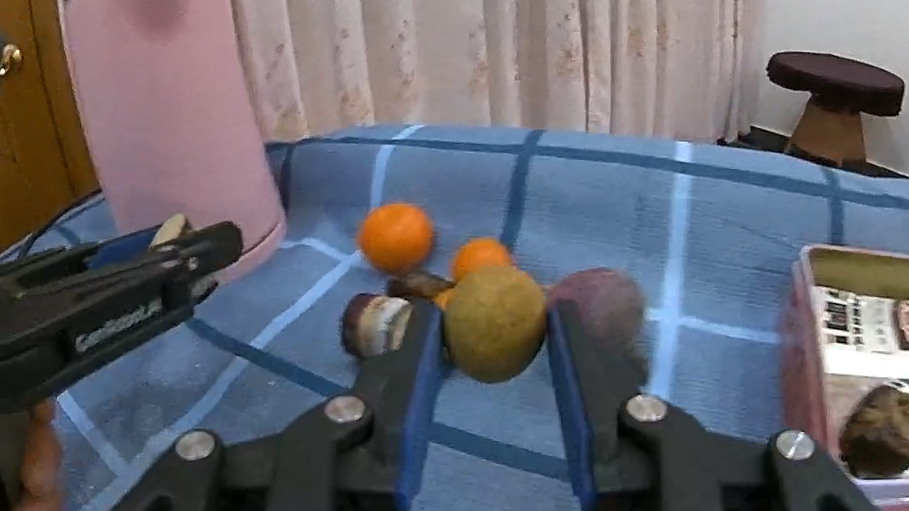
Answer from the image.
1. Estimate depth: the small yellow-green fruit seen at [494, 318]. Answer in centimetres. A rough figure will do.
11 centimetres.
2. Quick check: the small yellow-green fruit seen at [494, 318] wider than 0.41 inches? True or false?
True.
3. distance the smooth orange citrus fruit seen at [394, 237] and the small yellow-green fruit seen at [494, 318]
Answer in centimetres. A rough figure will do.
21 centimetres.
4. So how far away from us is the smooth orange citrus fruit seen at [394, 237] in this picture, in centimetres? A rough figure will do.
31 centimetres.
